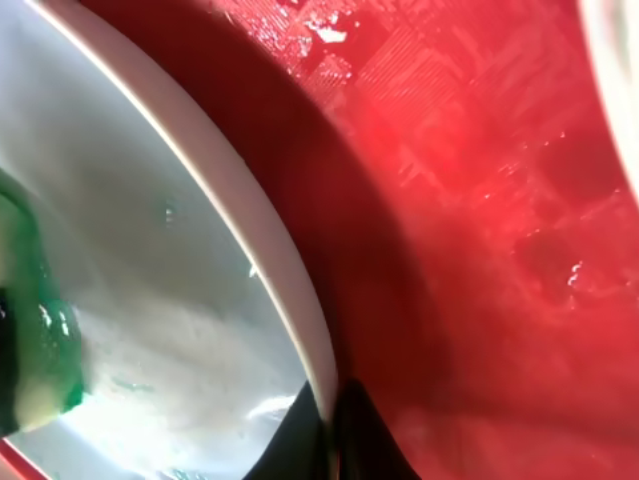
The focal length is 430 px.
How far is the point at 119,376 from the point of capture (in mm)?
142

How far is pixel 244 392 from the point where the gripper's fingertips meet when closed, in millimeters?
29

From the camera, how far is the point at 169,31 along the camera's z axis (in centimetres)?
7.9

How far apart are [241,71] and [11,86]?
63 mm

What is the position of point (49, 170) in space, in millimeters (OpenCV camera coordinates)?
(-67, -17, 109)

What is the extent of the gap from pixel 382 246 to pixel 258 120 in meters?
0.03

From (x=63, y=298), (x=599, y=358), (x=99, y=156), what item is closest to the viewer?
(x=599, y=358)

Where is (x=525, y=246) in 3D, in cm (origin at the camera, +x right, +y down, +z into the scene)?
(3.2, 0.1, 6.7)

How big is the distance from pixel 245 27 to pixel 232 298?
56 millimetres

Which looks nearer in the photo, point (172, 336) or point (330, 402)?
point (330, 402)

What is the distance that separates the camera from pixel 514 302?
0.236 ft

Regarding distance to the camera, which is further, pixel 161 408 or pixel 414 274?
pixel 161 408

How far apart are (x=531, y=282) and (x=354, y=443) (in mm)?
38

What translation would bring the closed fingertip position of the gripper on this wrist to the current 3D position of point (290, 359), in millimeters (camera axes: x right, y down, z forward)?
(-9, -7, 4)

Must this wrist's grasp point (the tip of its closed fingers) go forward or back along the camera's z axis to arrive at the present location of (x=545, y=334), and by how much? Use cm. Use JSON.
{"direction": "back", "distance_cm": 2.3}

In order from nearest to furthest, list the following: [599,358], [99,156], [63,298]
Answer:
[599,358] → [99,156] → [63,298]

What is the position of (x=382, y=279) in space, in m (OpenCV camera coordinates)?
(0.012, 0.007, 0.082)

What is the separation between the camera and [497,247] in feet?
0.23

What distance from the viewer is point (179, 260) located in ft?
0.34

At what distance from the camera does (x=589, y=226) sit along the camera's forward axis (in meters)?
0.06

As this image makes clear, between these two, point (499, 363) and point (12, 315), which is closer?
point (499, 363)

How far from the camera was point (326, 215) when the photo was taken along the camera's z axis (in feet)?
0.27

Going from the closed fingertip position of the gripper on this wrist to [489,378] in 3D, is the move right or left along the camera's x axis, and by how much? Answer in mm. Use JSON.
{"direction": "right", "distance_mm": 29}

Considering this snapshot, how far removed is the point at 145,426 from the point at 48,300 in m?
0.05

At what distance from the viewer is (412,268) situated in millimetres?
78

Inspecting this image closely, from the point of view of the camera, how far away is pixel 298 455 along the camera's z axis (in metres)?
0.06
